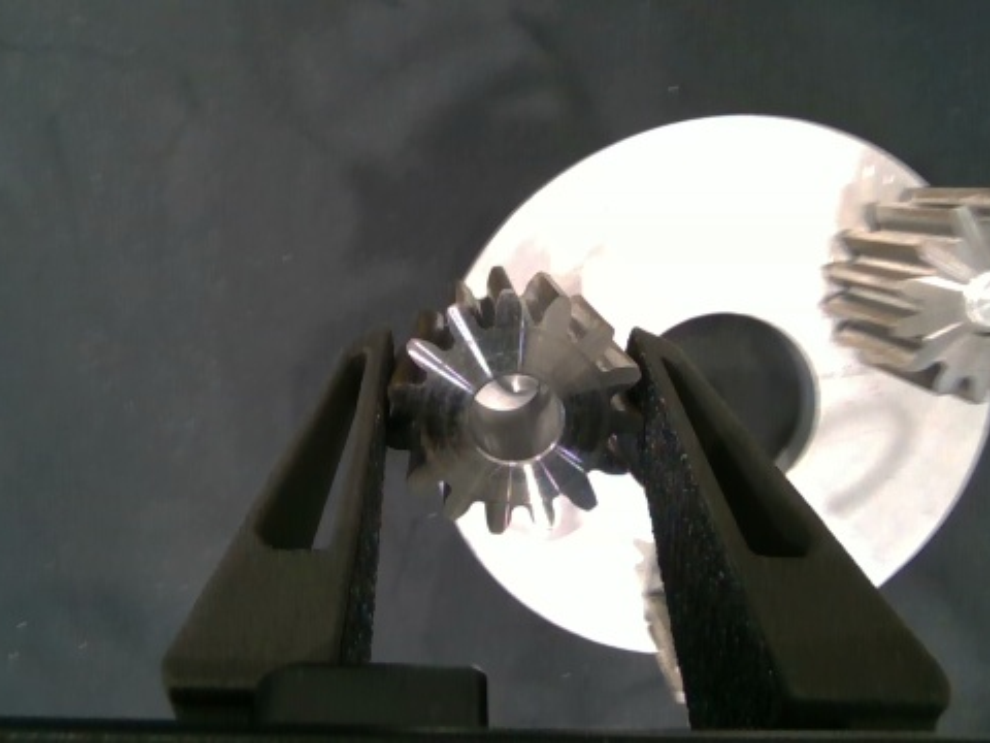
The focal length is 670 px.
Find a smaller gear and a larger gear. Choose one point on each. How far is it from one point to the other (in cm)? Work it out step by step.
Smaller gear: pixel (968, 289), depth ≈ 13.3 cm
Larger gear: pixel (508, 413), depth ≈ 11.1 cm
Gap across the image ≈ 9.7 cm
Depth gap = 13.3 − 11.1 = 2.2 cm
Distance = √(gap across the image² + depth gap²) = √(9.7² + 2.2²) = 9.9 cm
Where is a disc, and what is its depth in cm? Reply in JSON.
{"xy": [683, 228], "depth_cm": 15.5}
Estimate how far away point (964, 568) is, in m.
0.189
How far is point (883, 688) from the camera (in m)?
0.063
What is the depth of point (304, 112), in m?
0.154
